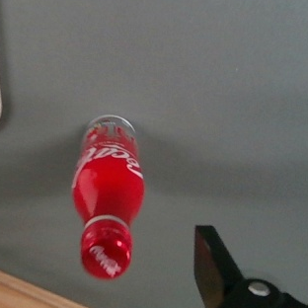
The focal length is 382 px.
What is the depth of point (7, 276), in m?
0.402
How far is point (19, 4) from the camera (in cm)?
34.5
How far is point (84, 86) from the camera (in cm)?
36.0
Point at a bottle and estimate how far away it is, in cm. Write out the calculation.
Position in the image: (108, 196)
Edge pixels: (73, 197), (143, 197)
Size in the image = 143 − 73 = 70 px
Physical size ≈ 4.6 cm
Distance from the camera = focal length × physical size / size in the image = 382 × 4.6 / 70 = 25.1 cm
